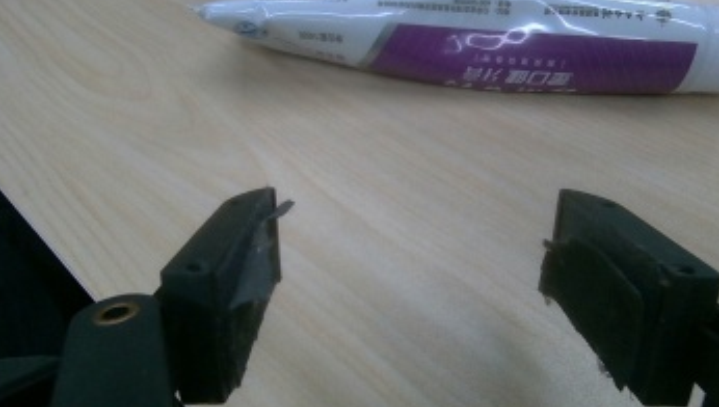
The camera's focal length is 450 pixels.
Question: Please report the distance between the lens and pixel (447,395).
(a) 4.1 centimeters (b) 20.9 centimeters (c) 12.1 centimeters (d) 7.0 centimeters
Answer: c

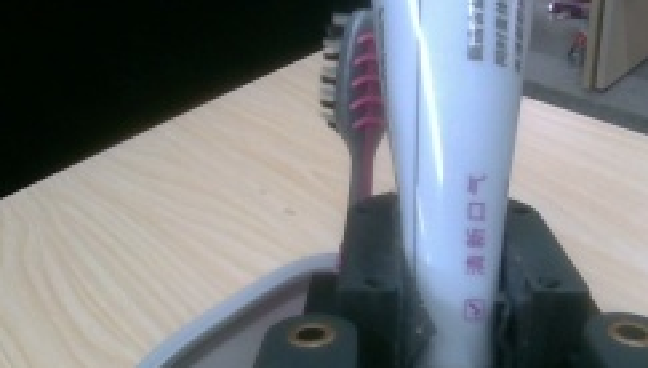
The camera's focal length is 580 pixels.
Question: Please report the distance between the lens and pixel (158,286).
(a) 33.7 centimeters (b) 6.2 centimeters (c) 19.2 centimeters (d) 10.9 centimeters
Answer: a

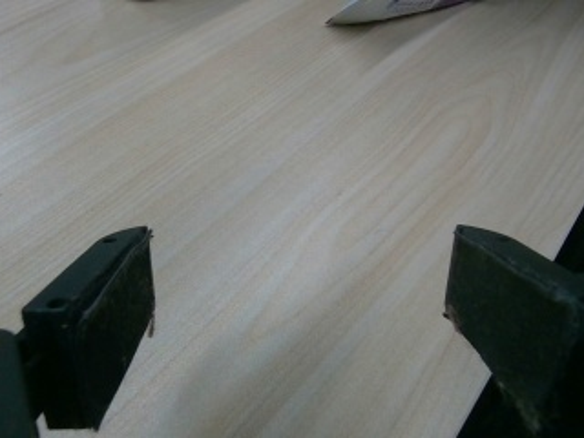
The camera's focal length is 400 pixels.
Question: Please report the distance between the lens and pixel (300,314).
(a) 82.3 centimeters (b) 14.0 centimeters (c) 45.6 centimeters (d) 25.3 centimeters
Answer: b

